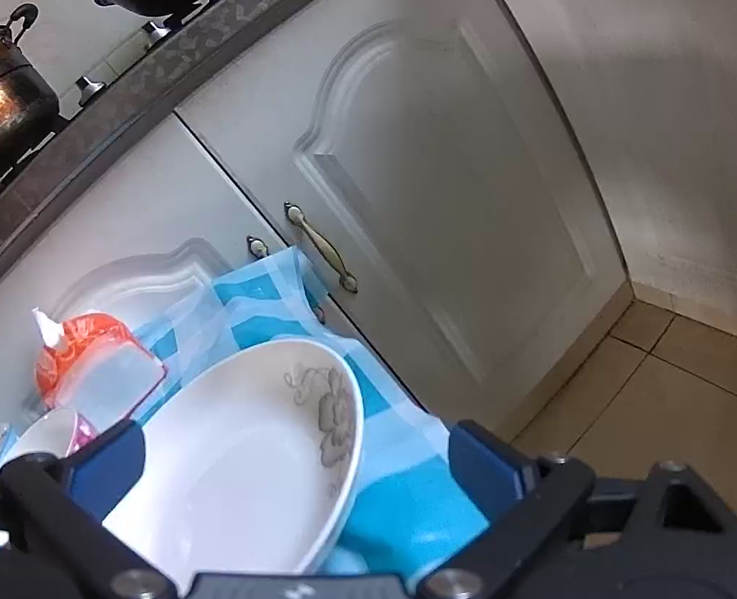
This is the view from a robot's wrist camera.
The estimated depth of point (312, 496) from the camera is 21.9 centimeters.
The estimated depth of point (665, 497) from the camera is 7.5 centimeters.
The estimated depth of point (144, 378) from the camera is 38.6 centimeters.
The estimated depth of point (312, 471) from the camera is 23.1 centimeters.
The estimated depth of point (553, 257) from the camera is 71.9 centimeters.
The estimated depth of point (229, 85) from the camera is 47.0 centimeters.
